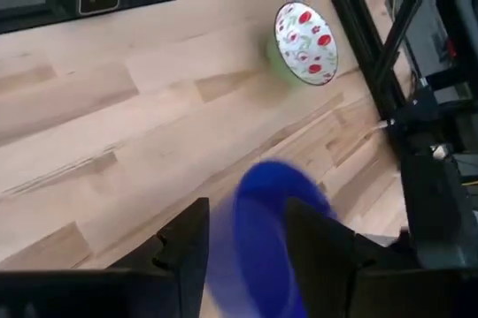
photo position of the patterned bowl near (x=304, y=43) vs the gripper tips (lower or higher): higher
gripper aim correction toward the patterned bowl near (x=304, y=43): 11.6 centimeters right / 7.0 centimeters up
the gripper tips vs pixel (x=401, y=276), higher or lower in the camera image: higher
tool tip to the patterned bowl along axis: 38.6 centimeters
